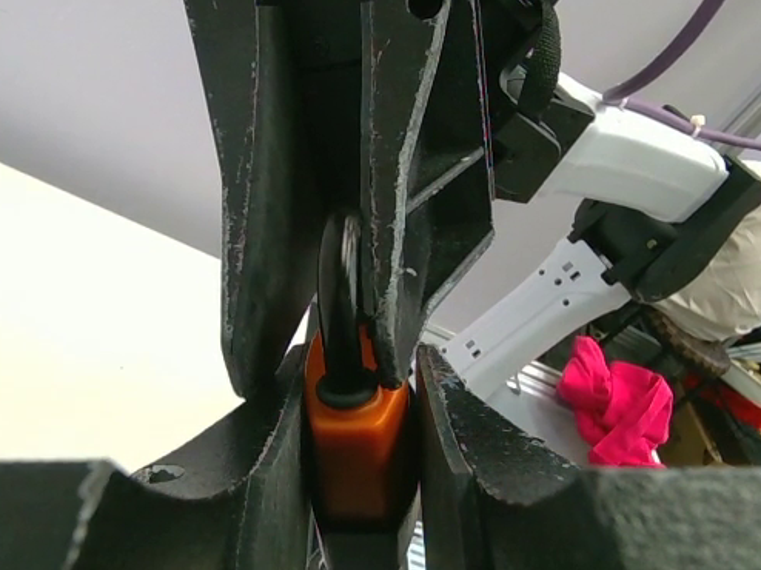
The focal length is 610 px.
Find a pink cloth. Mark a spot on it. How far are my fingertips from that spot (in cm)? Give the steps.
Where the fingertips would meet: pixel (367, 356), depth ≈ 14.9 cm
Pink cloth: pixel (623, 401), depth ≈ 87.9 cm
Ahead = object depth - fingertip depth = 87.9 - 14.9 = 73.0 cm
Right of the fingertips ≈ 36.5 cm
Down from the fingertips ≈ 15.0 cm
Distance = sqrt(ahead^2 + right^2 + down^2) = sqrt(73.0^2 + 36.5^2 + 15.0^2) = 83.0 cm
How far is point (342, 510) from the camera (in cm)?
11.7
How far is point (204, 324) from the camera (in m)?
0.675
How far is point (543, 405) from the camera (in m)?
0.910
